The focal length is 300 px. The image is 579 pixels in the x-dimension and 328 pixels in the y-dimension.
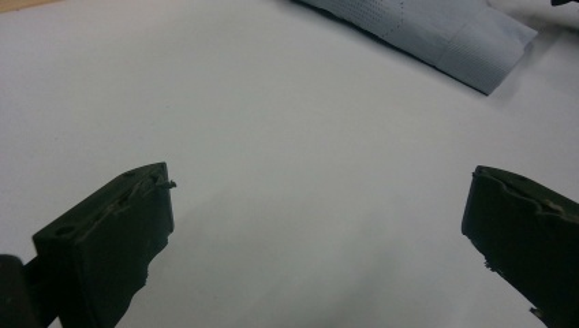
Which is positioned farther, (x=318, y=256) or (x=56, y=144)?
(x=56, y=144)

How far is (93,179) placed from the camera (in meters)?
0.169

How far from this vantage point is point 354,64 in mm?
272

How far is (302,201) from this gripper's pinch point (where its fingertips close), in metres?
0.061

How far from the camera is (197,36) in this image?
0.285 meters

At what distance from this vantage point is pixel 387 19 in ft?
0.912

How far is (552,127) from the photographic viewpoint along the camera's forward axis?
0.236 metres

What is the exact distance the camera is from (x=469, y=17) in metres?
0.271

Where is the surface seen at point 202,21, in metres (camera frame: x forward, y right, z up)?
(0.306, -0.089, 0.148)

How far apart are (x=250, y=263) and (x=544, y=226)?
4.57 inches

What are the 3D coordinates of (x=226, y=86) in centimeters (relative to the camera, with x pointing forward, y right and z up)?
(23.6, -5.0, 6.1)

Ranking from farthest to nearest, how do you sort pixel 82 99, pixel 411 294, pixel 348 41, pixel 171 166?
pixel 348 41 → pixel 82 99 → pixel 171 166 → pixel 411 294

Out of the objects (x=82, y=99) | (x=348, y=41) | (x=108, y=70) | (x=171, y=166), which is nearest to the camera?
(x=171, y=166)

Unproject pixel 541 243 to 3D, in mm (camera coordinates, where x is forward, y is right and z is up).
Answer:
(65, 56, -18)

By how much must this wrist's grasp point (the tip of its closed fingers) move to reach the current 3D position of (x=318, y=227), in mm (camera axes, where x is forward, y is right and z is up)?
(49, 6, -28)

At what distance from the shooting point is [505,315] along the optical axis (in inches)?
5.41

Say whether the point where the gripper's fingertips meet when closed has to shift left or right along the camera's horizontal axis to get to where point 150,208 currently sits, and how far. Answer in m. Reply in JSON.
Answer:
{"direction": "left", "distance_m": 0.047}

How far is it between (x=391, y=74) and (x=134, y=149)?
8.63 inches

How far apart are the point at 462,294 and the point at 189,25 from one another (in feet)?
1.038

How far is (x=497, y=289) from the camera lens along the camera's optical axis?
0.145 m

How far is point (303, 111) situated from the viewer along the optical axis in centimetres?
22.4

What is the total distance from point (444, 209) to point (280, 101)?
0.135 meters

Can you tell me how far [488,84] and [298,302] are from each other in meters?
0.243

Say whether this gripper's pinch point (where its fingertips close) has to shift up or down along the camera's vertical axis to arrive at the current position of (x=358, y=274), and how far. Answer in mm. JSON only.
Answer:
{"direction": "down", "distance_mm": 48}

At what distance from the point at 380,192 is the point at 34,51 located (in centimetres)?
30.0

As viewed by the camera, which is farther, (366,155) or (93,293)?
(366,155)

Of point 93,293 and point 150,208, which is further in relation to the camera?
point 150,208
